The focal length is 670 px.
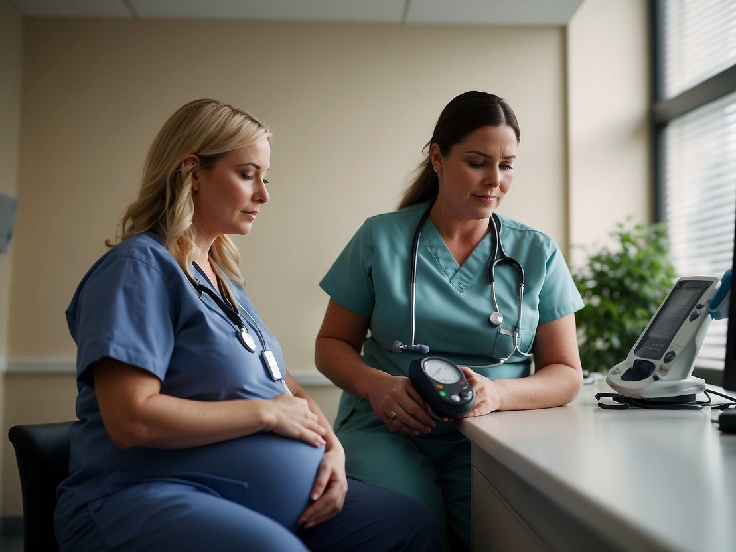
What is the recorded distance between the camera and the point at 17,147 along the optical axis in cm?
309

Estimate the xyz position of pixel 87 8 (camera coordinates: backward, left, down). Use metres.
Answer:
(-2.99, 1.25, -1.19)

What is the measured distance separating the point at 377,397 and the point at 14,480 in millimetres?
2362

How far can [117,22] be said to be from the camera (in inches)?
122

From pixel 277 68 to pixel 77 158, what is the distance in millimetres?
1018

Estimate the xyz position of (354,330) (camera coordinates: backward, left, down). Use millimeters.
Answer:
(-1644, 34, 133)

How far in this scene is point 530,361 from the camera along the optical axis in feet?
5.31

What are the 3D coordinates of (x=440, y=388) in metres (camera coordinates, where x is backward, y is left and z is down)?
(-1.19, -0.13, 0.20)

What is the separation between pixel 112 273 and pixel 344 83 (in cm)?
225

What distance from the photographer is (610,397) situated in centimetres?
140

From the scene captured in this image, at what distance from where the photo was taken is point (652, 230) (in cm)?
285

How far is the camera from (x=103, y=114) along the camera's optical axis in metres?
3.12

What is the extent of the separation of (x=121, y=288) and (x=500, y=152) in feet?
2.96

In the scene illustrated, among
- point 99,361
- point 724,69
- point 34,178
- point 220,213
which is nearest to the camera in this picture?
point 99,361

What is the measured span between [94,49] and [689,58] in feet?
8.88

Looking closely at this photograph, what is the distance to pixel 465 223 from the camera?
1.63m

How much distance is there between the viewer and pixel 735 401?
125 centimetres

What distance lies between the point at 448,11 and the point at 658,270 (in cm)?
146

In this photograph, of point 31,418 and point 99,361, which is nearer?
point 99,361

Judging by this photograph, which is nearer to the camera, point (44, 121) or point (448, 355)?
point (448, 355)

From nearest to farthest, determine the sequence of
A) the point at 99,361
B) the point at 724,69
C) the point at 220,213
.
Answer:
1. the point at 99,361
2. the point at 220,213
3. the point at 724,69

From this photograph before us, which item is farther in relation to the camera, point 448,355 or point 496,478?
point 448,355

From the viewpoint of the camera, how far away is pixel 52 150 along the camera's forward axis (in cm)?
310
